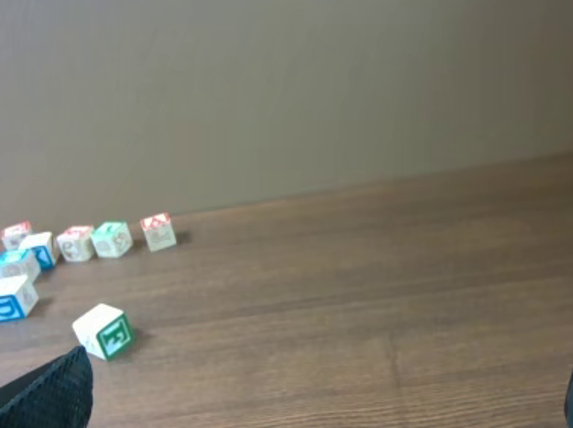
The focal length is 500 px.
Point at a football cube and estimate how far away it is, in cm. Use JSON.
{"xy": [102, 328], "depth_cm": 38.9}
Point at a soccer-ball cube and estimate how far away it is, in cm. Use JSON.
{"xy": [113, 236], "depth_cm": 54.8}
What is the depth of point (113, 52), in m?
0.554
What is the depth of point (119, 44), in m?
0.552
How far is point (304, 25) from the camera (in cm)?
56.4
